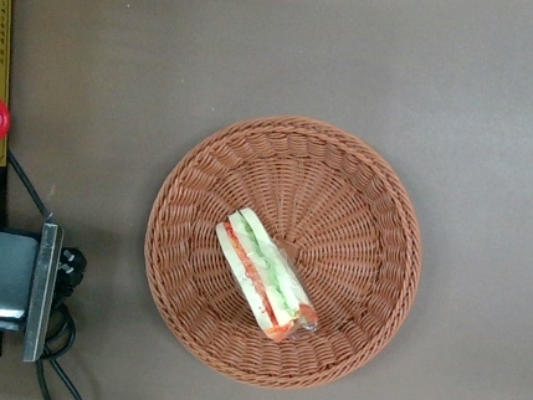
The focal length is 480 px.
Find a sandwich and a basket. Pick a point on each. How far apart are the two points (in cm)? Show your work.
Sandwich: pixel (265, 273), depth: about 48.1 cm
Basket: pixel (382, 224), depth: about 53.8 cm
Gap across the image: about 13.6 cm
Depth gap = 53.8 - 48.1 = 5.7 cm
Straight-line distance = sqrt(gap across the image^2 + depth gap^2) = sqrt(13.6^2 + 5.7^2) = 14.7 cm
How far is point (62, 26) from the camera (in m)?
0.52
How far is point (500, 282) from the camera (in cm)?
57.2
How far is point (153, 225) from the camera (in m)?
0.51
